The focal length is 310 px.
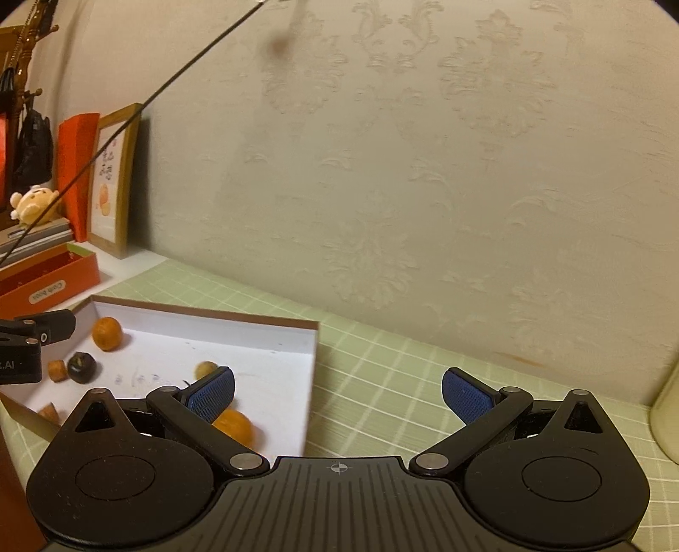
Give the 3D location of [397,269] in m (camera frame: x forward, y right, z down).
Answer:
(0.420, 0.077, -0.032)

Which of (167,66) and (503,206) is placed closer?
(503,206)

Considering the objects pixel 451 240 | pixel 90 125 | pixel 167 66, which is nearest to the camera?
pixel 451 240

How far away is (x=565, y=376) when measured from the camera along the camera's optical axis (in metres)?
0.353

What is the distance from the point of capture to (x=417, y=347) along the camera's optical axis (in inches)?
15.75

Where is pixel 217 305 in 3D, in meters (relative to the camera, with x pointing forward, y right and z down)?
(0.442, -0.179, 0.018)

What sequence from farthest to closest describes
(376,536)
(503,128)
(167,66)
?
(167,66) > (503,128) > (376,536)

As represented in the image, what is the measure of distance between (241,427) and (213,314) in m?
0.169

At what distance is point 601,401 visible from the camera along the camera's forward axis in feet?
0.984

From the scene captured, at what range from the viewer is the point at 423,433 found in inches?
10.75

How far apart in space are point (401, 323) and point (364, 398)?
159 mm

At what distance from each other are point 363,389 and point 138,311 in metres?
0.295

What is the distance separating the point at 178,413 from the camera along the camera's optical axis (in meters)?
0.074

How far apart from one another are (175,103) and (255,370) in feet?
1.770

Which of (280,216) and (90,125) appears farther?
(90,125)

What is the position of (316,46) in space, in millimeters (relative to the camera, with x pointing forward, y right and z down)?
(347, -32, -347)

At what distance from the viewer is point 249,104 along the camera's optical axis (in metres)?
0.424

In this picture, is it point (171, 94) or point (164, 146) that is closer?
point (171, 94)

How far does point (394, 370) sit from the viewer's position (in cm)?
35.7

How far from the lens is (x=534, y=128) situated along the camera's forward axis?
0.278 meters

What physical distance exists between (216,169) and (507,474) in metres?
0.570

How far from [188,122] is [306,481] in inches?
24.81

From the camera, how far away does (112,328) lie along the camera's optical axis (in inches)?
12.27
